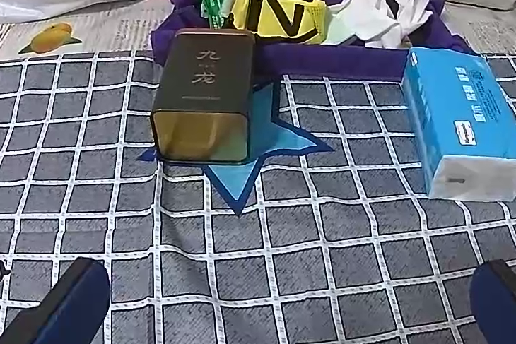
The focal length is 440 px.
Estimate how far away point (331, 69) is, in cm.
45.9
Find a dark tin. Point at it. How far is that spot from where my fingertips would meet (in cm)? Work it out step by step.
Where the fingertips would meet: at (289, 252), depth ≈ 13.1 cm
Dark tin: at (206, 94), depth ≈ 34.0 cm
Ahead = object depth − fingertip depth = 34.0 − 13.1 = 20.9 cm
Right of the fingertips ≈ -6.7 cm
Down from the fingertips ≈ -7.0 cm
Straight-line distance = √(ahead² + right² + down²) = √(20.9² + (-6.7)² + (-7.0)²) = 23.0 cm
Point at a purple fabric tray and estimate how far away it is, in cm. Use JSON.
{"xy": [368, 62], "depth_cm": 45.3}
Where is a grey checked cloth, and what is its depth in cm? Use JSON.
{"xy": [269, 285], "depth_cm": 29.6}
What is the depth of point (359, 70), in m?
0.460
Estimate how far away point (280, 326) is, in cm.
27.4
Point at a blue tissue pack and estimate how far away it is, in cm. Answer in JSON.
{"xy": [464, 119], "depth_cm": 34.6}
